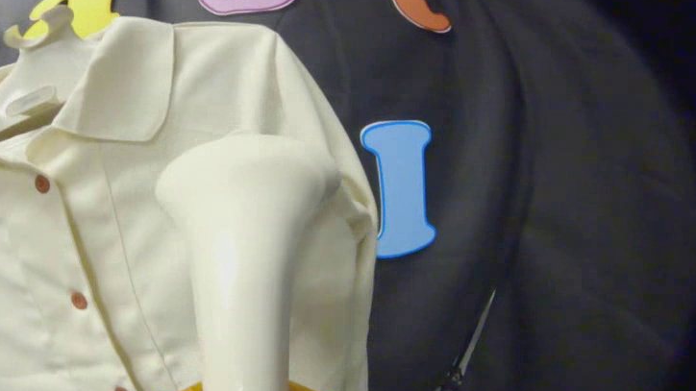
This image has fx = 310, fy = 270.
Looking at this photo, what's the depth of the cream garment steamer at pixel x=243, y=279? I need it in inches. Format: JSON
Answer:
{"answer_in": 4}
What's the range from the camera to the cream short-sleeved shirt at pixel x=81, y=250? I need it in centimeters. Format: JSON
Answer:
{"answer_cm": 15}
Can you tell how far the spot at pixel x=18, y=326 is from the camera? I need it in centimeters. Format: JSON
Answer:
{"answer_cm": 12}
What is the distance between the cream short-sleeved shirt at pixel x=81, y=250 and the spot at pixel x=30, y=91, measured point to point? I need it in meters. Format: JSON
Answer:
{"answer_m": 0.15}
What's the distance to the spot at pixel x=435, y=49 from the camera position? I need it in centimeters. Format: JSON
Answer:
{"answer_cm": 60}
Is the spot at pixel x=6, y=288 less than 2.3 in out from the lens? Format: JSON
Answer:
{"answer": false}
